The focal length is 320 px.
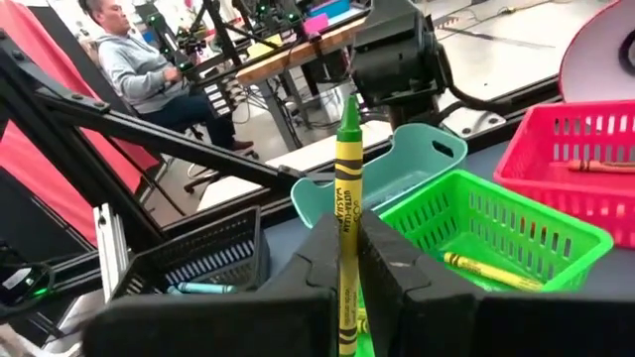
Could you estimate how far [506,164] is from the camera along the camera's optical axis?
23.9cm

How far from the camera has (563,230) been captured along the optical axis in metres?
0.185

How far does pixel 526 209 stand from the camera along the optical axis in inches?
8.05

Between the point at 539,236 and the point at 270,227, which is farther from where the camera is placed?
the point at 270,227

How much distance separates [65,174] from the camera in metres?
0.342

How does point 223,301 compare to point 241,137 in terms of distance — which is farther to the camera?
point 241,137

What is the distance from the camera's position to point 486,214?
240 millimetres

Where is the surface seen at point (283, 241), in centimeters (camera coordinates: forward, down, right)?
(36.2, 7.2, -3.8)

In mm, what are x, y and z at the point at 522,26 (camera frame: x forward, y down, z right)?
(2895, -1356, 1852)

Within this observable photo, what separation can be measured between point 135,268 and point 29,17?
3.294m

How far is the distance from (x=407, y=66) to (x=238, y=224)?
23.3 cm

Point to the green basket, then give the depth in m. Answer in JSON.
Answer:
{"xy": [506, 233], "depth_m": 0.227}

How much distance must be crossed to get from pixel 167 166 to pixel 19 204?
1487 millimetres

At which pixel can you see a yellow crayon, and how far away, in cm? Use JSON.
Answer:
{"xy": [347, 212], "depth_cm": 9.7}

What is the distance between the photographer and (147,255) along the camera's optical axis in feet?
1.146

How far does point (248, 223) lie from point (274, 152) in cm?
204.6

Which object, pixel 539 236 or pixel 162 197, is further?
pixel 162 197

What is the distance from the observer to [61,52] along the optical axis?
269.3cm

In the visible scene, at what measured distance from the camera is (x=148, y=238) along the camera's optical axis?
392 mm
